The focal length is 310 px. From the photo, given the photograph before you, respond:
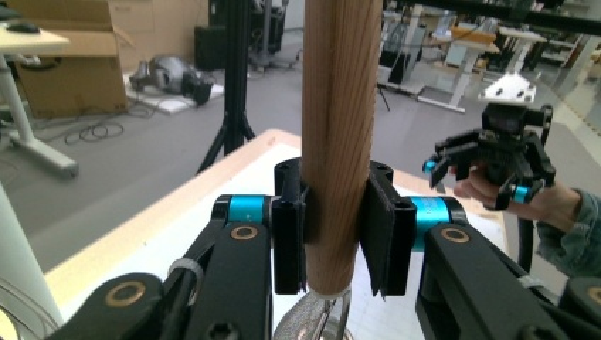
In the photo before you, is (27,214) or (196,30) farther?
(196,30)

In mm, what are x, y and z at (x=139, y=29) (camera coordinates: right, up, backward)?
(-1374, 1199, -2604)

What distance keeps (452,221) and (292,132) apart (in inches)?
87.31

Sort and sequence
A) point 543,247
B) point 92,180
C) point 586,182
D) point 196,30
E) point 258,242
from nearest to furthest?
point 258,242, point 543,247, point 92,180, point 586,182, point 196,30

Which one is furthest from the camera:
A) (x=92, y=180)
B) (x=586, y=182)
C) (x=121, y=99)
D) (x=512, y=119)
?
(x=586, y=182)

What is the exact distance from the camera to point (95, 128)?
1903 mm

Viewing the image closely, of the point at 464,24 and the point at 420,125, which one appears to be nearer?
the point at 420,125

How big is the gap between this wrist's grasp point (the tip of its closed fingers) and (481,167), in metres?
0.363

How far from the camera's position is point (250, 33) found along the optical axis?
140.8 centimetres

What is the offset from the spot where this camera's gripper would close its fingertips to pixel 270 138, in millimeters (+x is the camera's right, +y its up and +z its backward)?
(-88, 88, -676)

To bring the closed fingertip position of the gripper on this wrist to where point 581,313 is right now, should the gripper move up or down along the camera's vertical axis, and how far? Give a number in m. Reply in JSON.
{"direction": "down", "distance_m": 0.019}

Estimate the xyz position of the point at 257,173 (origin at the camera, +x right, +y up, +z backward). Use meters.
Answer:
(-0.089, -0.008, -0.629)

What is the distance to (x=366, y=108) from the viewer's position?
0.268 feet

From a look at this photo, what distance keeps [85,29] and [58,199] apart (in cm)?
115.1

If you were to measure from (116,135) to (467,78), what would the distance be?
129.82 inches

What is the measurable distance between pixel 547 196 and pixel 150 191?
4.978 ft

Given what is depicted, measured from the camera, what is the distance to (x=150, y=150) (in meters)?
1.788

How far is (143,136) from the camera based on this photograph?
6.249 feet

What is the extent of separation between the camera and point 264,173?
2.077 feet

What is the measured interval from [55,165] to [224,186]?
1361 mm

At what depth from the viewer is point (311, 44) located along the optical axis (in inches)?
3.05

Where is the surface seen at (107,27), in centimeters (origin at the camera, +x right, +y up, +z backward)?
(-123.6, 90.6, -194.6)

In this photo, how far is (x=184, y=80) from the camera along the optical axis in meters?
2.392

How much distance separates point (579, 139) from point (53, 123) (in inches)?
178.99

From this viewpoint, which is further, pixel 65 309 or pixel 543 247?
pixel 543 247

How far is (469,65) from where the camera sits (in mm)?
3211

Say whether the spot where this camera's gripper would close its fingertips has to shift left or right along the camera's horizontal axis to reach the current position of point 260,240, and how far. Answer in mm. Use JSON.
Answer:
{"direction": "left", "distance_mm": 19}
